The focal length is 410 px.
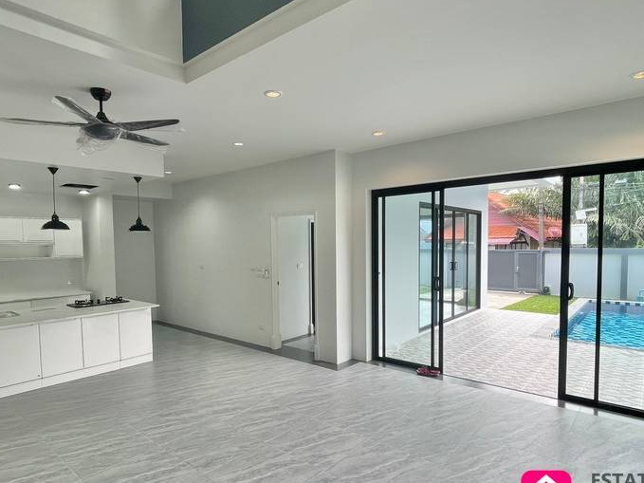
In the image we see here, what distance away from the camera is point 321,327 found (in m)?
5.54

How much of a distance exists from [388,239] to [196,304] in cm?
390

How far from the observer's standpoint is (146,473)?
8.99 ft

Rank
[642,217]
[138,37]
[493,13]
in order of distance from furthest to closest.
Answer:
[642,217] → [138,37] → [493,13]

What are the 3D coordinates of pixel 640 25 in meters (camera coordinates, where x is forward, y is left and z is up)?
(2.49, -1.77, 1.20)

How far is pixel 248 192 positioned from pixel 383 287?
2588 mm

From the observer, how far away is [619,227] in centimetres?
395

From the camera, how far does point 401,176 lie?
518 cm

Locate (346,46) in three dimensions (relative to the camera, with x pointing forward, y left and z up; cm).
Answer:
(259, -14, 118)

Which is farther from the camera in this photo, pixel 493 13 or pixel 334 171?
pixel 334 171

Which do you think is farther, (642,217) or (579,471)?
(642,217)

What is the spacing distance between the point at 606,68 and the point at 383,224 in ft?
9.68

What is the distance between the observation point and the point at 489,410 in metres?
3.92

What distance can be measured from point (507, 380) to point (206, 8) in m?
4.77

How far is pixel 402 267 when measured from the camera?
5.87 m

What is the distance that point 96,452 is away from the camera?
3.03 m

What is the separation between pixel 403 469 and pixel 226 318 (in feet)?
15.2

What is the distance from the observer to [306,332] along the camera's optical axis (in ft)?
23.2

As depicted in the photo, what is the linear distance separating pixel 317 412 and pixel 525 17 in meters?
3.39

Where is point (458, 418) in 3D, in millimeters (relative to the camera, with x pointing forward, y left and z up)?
(3730, -1234, -1630)

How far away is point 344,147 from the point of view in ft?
17.5

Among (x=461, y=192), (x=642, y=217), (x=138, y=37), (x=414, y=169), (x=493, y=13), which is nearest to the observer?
(x=493, y=13)
